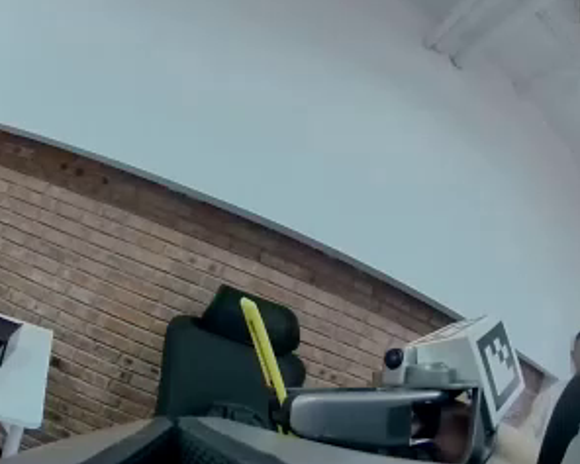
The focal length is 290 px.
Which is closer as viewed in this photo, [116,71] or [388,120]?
[116,71]

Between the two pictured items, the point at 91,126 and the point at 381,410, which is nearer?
the point at 381,410

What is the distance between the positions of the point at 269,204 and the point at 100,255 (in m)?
0.66

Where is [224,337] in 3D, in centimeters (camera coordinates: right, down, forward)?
(-19.3, 33.5, 89.0)

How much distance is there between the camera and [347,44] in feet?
4.55

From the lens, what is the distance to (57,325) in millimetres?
824

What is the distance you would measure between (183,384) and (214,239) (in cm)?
55.6

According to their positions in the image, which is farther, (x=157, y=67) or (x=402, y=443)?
(x=157, y=67)

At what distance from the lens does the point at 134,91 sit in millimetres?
966

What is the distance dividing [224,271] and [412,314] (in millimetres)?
911

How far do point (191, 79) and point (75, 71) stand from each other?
458 millimetres

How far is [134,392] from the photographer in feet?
2.94

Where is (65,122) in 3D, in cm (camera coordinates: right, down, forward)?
(-76.6, -44.2, 84.9)

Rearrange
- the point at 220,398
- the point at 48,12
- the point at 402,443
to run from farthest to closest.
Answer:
the point at 48,12, the point at 220,398, the point at 402,443

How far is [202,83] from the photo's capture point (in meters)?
1.07

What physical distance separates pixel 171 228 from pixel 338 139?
2.456 feet

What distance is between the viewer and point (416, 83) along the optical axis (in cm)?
151.2

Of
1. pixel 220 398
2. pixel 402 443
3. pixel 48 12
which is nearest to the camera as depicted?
pixel 402 443

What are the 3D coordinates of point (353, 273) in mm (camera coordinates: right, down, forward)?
(274, 170, 1327)

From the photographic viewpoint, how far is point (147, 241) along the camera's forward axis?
1.02m

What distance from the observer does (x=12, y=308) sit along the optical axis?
2.488ft

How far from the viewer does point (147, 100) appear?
0.98m

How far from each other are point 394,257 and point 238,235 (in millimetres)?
636
